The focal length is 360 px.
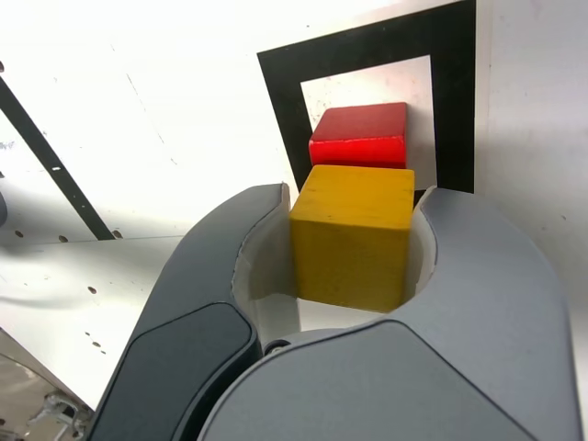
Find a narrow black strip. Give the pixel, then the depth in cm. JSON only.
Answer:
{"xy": [46, 156], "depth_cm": 25.8}

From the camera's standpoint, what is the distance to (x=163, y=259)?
29.7cm

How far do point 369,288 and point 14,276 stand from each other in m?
0.41

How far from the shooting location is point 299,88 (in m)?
0.18

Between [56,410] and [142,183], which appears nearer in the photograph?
[142,183]

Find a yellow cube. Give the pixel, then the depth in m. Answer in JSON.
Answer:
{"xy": [352, 235], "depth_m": 0.114}

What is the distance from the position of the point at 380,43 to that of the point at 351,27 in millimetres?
15

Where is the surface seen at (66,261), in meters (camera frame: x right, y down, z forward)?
(-0.212, 0.038, 0.336)

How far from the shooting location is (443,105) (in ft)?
0.56

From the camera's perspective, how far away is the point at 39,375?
2895 mm

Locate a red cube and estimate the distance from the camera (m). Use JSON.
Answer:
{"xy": [359, 139], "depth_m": 0.149}

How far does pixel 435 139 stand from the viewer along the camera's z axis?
0.592 feet

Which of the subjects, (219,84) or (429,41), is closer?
(429,41)

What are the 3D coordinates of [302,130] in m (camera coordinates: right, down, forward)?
(0.006, -0.050, 0.195)

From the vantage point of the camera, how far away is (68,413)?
9.193 feet

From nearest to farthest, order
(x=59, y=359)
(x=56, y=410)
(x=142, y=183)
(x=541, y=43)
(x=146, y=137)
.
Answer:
(x=541, y=43) < (x=146, y=137) < (x=142, y=183) < (x=59, y=359) < (x=56, y=410)

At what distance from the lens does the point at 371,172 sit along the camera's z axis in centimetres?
13.5

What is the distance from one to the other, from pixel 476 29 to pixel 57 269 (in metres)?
0.39

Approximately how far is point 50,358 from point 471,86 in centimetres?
59.9

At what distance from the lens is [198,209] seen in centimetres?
25.1
